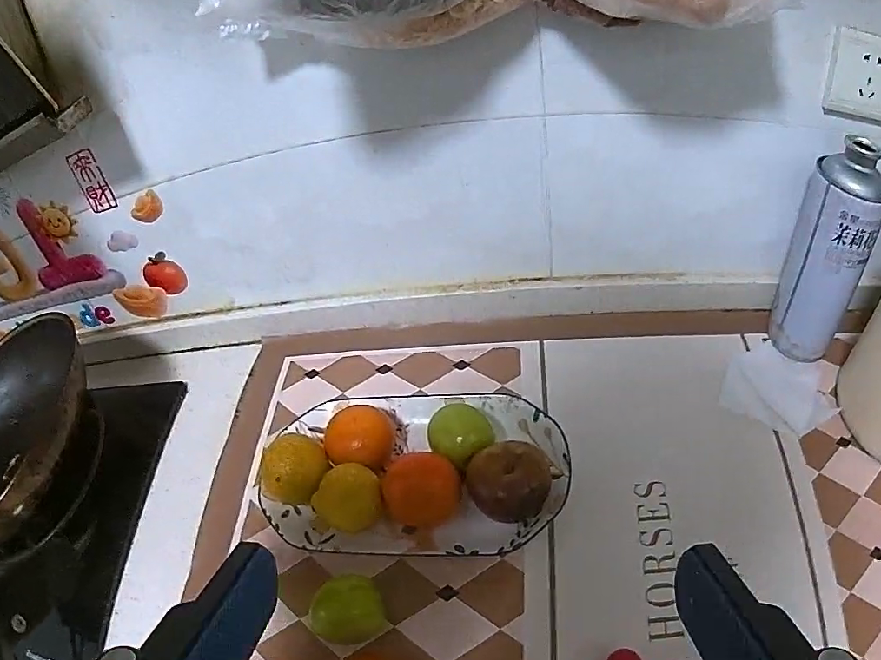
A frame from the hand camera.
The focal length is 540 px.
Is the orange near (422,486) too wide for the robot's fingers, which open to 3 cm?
yes
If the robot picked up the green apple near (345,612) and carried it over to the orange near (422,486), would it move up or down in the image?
up
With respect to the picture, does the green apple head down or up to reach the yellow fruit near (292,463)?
up
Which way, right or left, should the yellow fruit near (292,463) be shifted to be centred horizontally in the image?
right
